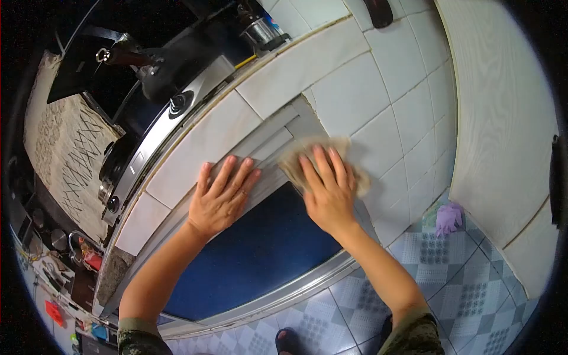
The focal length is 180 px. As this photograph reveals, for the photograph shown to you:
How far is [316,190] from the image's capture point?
0.314 metres

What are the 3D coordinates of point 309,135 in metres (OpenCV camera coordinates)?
(0.037, -0.078, 0.295)

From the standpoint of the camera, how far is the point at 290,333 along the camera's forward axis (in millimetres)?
613

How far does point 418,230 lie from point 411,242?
0.060 m

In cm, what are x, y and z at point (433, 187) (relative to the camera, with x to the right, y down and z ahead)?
(58.6, 2.0, 55.7)

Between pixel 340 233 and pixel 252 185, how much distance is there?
7.09 inches

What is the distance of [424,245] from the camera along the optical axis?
1.845ft

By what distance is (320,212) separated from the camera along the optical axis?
322 mm

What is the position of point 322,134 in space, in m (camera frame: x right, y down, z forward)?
(0.059, -0.080, 0.294)

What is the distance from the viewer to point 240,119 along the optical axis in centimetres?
24.4

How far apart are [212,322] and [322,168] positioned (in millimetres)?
1042

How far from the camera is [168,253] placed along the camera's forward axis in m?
0.231

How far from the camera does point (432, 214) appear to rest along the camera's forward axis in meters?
0.590

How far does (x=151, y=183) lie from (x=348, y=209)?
35.2 centimetres

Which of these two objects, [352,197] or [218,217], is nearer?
[218,217]

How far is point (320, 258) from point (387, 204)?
1.005 ft

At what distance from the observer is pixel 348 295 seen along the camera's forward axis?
62.1 cm

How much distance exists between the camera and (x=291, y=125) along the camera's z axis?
280mm

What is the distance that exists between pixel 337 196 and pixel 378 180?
0.161 m
